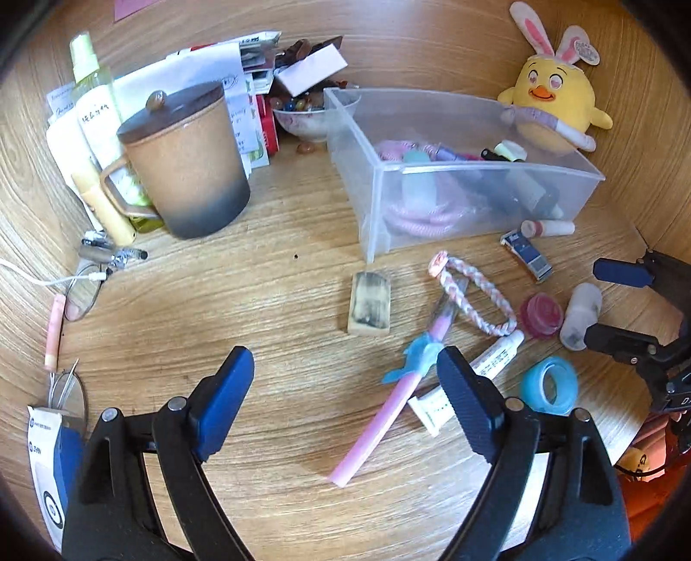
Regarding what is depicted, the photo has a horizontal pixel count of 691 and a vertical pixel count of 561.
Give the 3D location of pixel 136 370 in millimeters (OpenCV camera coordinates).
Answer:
(-147, 64, 136)

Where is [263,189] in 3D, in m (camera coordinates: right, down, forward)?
(-0.079, -0.087, 0.238)

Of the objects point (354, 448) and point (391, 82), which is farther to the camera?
point (391, 82)

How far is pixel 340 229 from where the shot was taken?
20.4 centimetres

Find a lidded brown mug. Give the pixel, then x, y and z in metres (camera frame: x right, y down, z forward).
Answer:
(186, 164), at (-0.109, -0.079, 0.146)

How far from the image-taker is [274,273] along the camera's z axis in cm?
18.1

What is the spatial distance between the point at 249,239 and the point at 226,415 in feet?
0.496

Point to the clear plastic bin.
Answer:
[475,108]

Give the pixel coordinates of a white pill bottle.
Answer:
(580, 314)

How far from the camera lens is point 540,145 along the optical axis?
228 mm

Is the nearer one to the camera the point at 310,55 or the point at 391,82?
the point at 310,55

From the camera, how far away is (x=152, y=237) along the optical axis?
20.8 centimetres

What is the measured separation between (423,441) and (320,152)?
0.287 meters

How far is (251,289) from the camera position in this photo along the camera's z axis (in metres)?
0.174

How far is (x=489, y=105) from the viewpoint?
9.34 inches

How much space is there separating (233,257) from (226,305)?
0.138 feet

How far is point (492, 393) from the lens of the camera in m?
0.073

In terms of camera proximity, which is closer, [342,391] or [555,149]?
[342,391]

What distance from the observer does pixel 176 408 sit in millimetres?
63

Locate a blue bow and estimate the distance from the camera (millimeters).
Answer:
(423,354), 135 millimeters
